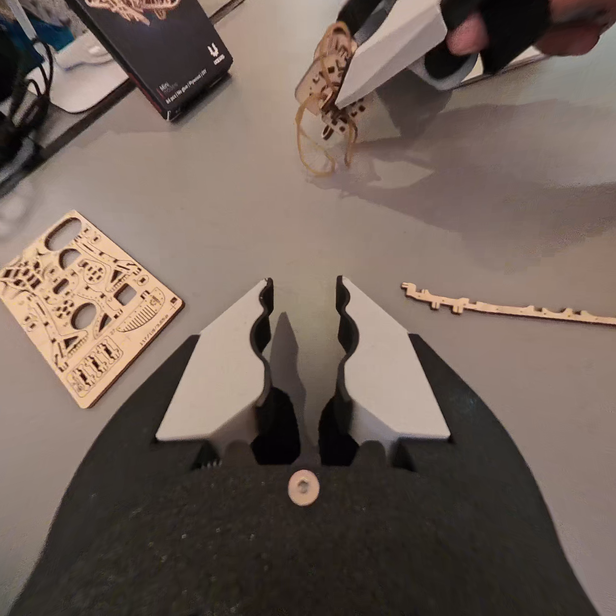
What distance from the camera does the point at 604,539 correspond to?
0.109 m

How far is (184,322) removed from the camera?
18.1cm

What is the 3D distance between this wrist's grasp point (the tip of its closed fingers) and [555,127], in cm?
22.1

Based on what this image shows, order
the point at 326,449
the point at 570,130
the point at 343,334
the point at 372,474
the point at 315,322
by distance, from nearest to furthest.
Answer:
1. the point at 372,474
2. the point at 343,334
3. the point at 326,449
4. the point at 315,322
5. the point at 570,130

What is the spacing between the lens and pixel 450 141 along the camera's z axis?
20.2 centimetres

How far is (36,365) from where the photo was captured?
18.6cm

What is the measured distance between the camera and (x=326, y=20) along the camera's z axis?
0.296 meters

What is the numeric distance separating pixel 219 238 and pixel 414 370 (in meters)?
0.177

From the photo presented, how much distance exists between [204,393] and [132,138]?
0.322 metres

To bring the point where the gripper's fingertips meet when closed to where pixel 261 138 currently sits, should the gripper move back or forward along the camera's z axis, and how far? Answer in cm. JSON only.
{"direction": "forward", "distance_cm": 8.6}

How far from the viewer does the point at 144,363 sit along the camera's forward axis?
6.83 inches

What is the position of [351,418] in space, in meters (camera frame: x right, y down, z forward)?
(0.012, 0.031, 0.072)

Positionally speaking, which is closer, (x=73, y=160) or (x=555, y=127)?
(x=555, y=127)

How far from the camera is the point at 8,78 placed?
1043 mm

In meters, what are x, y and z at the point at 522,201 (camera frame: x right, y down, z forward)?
(0.144, -0.072, 0.174)

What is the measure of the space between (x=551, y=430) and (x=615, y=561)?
0.049 m

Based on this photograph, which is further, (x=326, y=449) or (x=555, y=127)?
(x=555, y=127)

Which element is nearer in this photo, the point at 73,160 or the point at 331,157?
the point at 331,157

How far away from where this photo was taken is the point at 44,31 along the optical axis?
4.505 feet

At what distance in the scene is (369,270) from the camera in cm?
17.3

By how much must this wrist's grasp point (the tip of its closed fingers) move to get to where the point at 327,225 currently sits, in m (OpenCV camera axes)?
(0.014, -0.046, 0.039)

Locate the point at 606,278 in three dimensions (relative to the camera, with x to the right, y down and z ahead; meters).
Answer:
(0.170, -0.017, 0.147)

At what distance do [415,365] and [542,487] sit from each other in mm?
104

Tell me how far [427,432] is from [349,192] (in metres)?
0.181

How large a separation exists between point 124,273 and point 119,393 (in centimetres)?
9.0

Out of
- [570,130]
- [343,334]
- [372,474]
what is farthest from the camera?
[570,130]

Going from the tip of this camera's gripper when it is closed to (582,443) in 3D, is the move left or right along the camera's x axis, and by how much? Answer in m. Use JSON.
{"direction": "right", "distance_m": 0.129}
